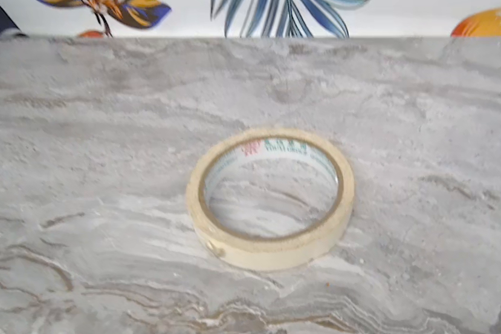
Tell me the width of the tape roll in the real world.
around 94 mm
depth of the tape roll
around 209 mm
